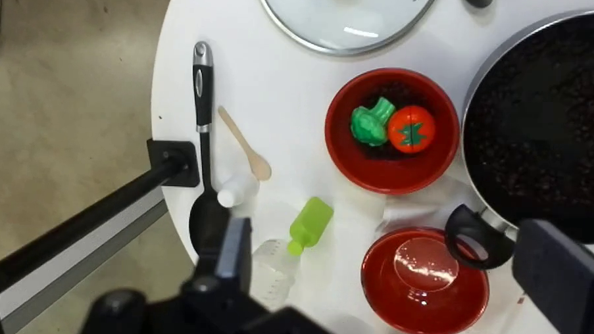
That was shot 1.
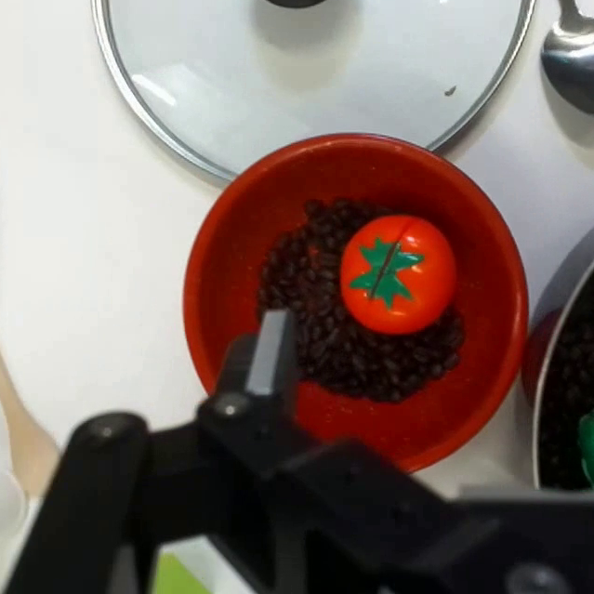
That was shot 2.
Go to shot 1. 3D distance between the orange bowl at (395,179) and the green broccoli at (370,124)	8.2 centimeters
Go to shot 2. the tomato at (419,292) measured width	5.7 centimeters
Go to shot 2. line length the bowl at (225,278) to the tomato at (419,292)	10.3 centimeters
